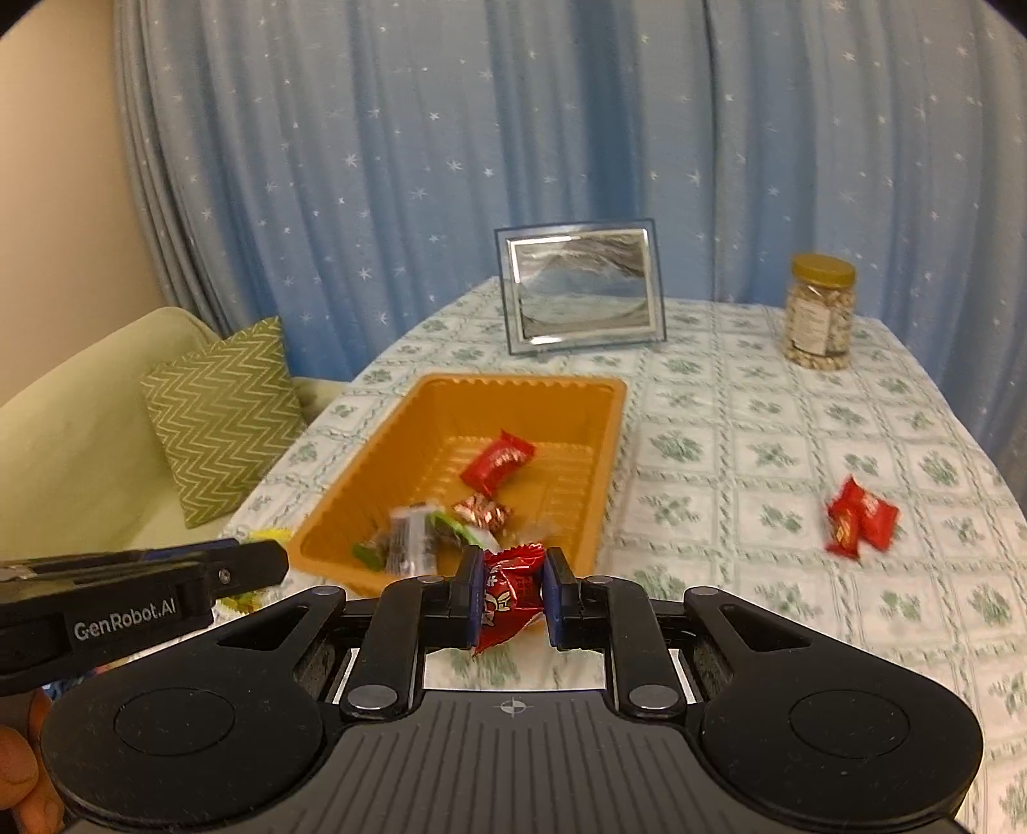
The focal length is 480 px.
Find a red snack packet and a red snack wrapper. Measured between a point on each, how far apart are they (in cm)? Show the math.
Red snack packet: at (515, 571), depth ≈ 12.8 cm
Red snack wrapper: at (508, 453), depth ≈ 41.9 cm
Gap across the image ≈ 2.8 cm
Depth gap = 41.9 − 12.8 = 29.1 cm
Total distance = √(gap across the image² + depth gap²) = √(2.8² + 29.1²) = 29.2 cm
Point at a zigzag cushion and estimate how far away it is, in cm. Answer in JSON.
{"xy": [223, 407], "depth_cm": 89.3}
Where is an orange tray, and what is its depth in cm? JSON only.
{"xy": [415, 459], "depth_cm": 45.2}
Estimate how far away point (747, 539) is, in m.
0.343
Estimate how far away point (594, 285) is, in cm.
60.5
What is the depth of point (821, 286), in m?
0.481
